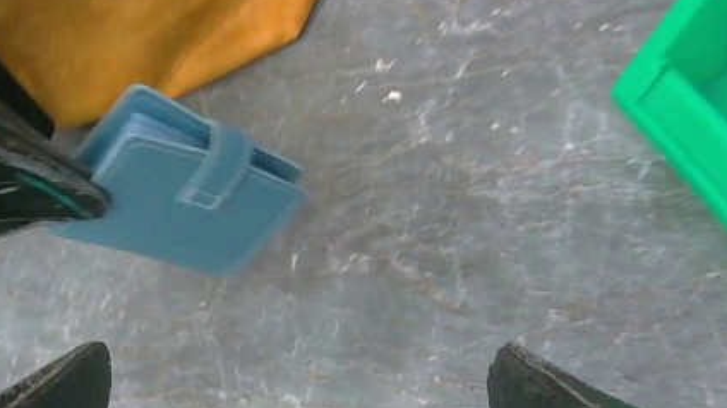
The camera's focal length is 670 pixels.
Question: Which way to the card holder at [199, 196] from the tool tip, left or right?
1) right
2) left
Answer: 2)

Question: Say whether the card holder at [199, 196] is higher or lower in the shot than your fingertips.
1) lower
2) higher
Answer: 2)

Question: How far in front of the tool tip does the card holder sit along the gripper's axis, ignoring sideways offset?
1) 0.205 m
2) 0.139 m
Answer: 2)

